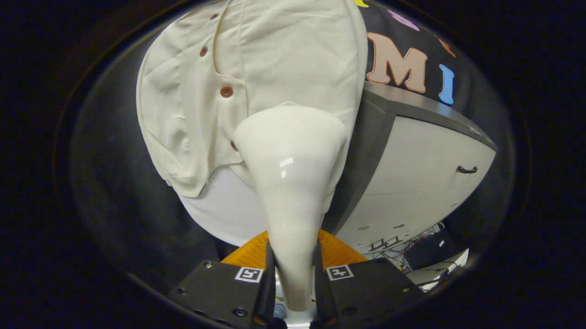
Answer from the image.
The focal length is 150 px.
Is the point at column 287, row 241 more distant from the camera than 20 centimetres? No.
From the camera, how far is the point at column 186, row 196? 22.2 centimetres.
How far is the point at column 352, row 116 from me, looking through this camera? 14.2 centimetres.
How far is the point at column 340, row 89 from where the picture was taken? 12.4 centimetres.
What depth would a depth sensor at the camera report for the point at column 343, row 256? 8.2 centimetres.
